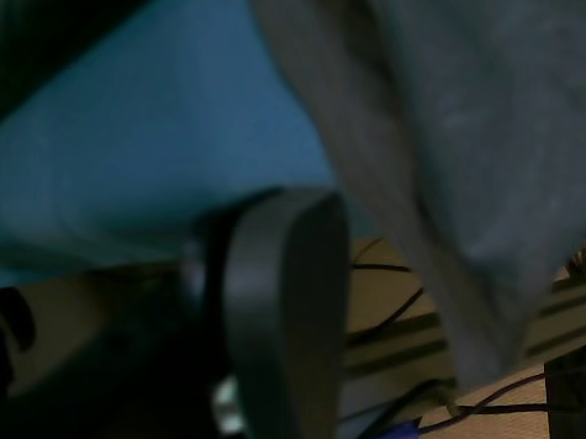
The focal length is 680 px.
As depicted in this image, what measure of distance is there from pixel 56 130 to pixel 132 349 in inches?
9.12

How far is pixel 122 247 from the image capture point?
1.032 ft

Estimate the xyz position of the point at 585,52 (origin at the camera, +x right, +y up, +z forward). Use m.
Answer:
(0.052, 0.031, 0.116)

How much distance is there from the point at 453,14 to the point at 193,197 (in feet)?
0.419

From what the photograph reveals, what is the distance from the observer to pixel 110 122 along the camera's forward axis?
0.261 m

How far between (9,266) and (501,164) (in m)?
0.358

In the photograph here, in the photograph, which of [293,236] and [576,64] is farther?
[576,64]

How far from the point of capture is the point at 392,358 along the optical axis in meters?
0.445

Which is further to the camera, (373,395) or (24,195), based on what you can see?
(373,395)

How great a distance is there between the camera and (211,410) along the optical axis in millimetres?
87

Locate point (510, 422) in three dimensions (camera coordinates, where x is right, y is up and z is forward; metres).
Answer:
(0.334, -0.318, 0.995)

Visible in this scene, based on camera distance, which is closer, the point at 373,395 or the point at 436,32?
the point at 436,32

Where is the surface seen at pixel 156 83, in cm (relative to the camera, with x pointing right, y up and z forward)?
(-4.0, 4.2, 23.6)

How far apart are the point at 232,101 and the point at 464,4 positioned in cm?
9.3

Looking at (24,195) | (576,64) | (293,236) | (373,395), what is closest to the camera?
(293,236)

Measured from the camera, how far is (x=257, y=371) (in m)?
0.085

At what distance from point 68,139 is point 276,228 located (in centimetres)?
21.7

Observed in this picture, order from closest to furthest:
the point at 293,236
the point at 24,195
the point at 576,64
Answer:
the point at 293,236
the point at 576,64
the point at 24,195

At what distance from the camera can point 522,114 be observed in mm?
124

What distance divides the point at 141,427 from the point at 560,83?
91mm

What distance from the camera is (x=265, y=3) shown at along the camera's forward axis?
0.598 feet

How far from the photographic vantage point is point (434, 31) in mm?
134

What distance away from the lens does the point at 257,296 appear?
8.3 cm
